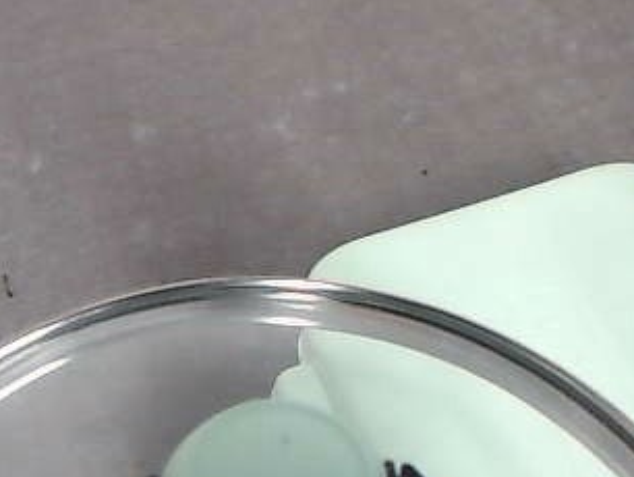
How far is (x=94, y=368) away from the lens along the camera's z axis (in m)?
0.184

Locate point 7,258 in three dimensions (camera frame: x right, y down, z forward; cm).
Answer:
(-16.8, 1.1, 50.4)

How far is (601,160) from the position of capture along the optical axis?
0.521 meters

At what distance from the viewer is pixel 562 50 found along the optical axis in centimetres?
57.2

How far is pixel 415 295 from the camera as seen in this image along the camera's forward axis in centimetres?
37.3

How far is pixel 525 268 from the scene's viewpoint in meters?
0.377

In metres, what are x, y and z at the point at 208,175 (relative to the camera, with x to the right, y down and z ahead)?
(-0.062, -0.036, 0.532)

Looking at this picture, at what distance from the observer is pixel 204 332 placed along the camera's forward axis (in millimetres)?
192

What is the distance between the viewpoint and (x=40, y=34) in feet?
1.996

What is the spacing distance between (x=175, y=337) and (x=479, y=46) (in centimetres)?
43.0

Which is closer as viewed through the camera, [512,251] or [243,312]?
[243,312]

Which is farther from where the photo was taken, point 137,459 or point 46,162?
point 46,162

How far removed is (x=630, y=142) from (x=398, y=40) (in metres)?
0.151

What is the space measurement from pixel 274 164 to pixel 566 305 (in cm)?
21.7

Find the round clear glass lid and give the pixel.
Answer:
(13,465)

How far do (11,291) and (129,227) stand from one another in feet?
0.234

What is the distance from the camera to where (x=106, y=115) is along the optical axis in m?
0.564
